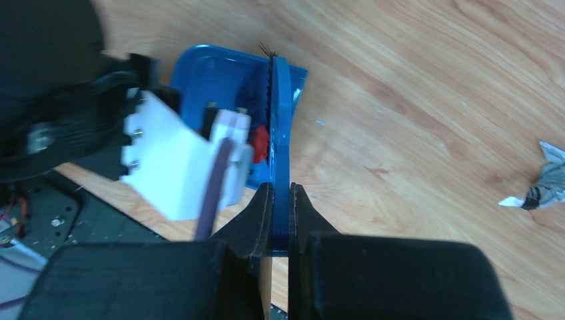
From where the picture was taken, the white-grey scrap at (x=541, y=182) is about 10.3 inches away.
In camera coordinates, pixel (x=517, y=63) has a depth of 9.4 inches.
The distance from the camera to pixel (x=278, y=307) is 13.4 inches.
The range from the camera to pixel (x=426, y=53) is 9.7 inches.
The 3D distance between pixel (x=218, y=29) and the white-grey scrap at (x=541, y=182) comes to 13.0 inches.
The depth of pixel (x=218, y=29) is 10.3 inches.
